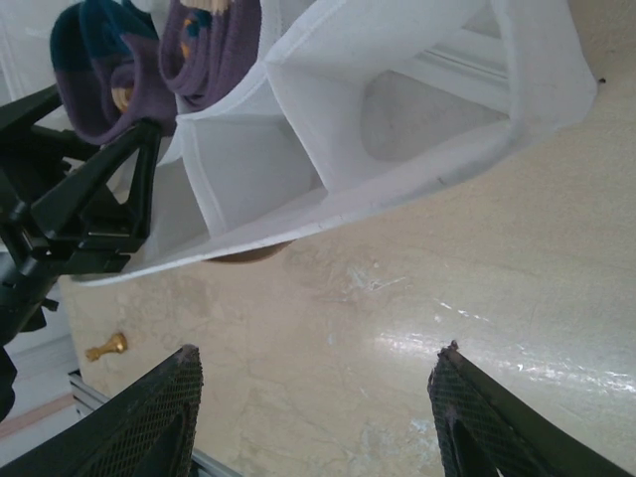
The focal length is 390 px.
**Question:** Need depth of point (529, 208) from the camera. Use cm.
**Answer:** 18.8 centimetres

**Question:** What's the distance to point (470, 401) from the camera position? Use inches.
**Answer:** 3.0 inches

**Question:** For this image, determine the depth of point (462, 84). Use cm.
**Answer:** 19.0 centimetres

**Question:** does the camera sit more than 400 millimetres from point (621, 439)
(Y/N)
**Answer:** N

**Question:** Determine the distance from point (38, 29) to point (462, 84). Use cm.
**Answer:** 30.0 centimetres

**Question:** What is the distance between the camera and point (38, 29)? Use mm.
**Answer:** 284 millimetres

